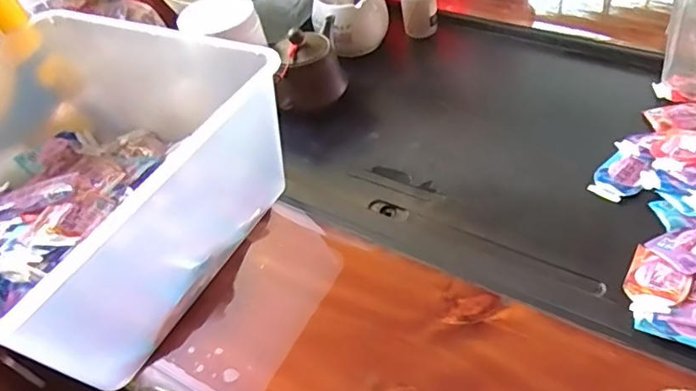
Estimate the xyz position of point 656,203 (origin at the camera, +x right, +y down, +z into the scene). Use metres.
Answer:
(0.292, 0.007, 0.472)

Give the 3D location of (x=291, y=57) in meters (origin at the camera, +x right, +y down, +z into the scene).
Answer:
(-0.061, -0.155, 0.625)

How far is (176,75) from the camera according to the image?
66.4 cm

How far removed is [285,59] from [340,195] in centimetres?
17.0

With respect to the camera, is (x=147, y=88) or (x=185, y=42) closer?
(x=185, y=42)

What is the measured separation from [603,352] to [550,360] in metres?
0.041

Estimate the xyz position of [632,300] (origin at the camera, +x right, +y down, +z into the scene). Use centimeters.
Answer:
(22.8, 8.4, 40.0)

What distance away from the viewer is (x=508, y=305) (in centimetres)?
42.0

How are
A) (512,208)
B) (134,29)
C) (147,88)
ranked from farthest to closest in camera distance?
(147,88), (134,29), (512,208)

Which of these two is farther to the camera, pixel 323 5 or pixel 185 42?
pixel 323 5

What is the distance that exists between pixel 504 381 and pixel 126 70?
543 millimetres

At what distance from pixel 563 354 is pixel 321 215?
278mm

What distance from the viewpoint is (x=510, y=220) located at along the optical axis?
50.2 centimetres

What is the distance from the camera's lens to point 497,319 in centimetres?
41.5

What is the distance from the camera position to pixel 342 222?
1.789ft

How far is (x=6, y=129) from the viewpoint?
0.634 meters

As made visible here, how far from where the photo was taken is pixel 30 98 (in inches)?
25.04

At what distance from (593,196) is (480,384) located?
0.232m

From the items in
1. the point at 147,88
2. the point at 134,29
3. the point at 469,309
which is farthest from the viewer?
the point at 147,88

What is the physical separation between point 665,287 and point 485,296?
14.4 centimetres

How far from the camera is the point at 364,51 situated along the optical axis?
28.79 inches

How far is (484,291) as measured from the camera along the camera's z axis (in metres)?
0.435
